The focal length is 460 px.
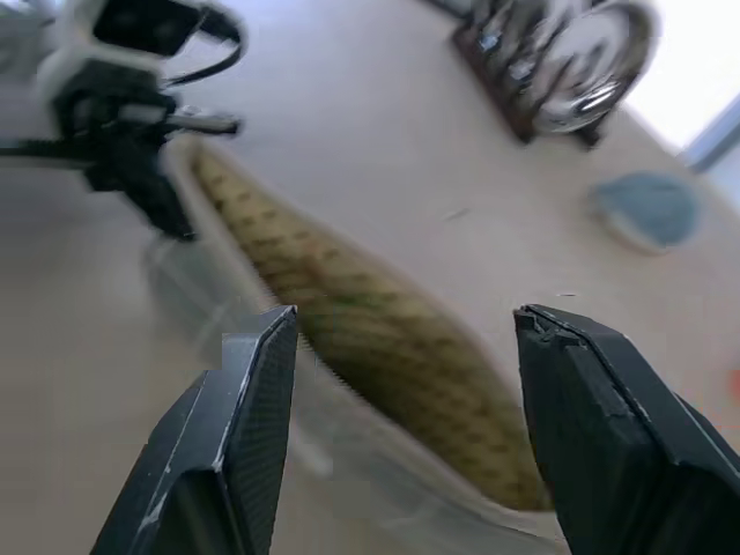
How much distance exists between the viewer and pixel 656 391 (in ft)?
0.21

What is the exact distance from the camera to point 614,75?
489 mm

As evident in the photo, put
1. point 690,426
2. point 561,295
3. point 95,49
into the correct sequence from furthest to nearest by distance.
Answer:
point 561,295
point 95,49
point 690,426

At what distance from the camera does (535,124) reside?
0.50 m

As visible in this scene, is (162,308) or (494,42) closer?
(162,308)

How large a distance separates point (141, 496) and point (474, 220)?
1.213 feet

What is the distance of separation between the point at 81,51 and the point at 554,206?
1.318ft

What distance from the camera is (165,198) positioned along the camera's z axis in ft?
0.76

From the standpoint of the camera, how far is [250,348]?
0.08 metres

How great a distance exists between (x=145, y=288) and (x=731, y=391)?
0.44 meters

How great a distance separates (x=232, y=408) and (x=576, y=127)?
1.836 feet

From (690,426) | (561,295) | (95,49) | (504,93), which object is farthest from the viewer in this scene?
(504,93)

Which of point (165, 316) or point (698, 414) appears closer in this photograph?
point (698, 414)

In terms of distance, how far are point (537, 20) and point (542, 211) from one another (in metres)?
0.23

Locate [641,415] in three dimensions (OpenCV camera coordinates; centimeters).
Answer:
(3.8, 1.9, 6.2)

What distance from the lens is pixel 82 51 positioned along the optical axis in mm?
218

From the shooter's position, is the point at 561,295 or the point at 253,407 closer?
the point at 253,407

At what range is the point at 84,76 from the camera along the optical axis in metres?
0.22

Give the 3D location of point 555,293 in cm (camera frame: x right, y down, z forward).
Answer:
(15.8, 1.2, 37.1)

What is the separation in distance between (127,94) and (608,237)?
424mm

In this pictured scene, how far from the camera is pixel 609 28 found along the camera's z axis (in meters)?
0.46

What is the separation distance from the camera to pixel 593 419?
65mm

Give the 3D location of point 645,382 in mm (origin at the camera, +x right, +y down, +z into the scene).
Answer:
(41, 15, 65)
